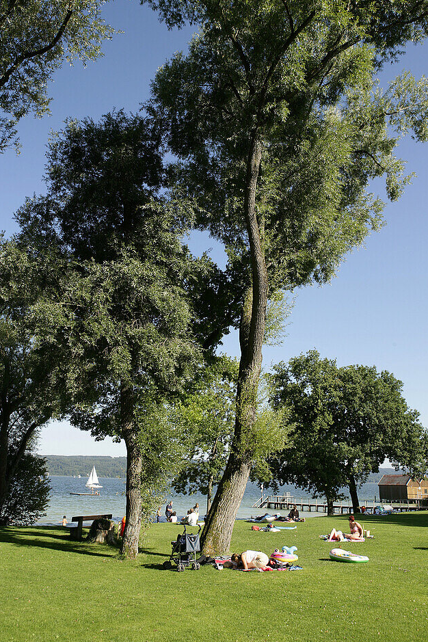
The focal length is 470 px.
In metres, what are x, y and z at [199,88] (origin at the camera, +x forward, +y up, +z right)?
(18.78, 9.55, -0.57)

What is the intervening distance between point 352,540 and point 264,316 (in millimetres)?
10507

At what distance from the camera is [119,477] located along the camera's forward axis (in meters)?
18.6

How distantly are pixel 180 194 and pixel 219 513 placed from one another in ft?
39.0

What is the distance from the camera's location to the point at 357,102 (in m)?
20.7

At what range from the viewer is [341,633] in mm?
7909

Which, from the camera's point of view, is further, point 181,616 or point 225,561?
point 225,561

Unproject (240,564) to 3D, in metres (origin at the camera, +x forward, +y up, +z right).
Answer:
(14.39, -7.37, 0.80)

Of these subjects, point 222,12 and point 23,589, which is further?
point 222,12

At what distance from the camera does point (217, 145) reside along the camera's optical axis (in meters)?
20.0

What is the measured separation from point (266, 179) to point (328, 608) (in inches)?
575

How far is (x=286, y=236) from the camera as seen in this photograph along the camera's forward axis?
780 inches

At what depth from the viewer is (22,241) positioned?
1825 centimetres

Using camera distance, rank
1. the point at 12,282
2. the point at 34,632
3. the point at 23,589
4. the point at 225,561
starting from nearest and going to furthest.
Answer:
the point at 34,632 < the point at 23,589 < the point at 225,561 < the point at 12,282

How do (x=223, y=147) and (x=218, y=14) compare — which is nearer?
(x=218, y=14)

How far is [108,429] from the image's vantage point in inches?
748

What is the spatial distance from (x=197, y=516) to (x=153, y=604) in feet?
55.8

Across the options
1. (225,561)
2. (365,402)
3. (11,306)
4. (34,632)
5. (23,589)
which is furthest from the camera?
(365,402)

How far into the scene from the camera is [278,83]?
641 inches

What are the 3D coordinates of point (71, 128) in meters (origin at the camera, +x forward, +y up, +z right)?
(18.80, 7.87, -5.81)

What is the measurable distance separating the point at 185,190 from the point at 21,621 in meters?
15.0

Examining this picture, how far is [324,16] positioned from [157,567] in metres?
18.0

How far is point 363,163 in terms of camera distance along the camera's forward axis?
69.4 feet
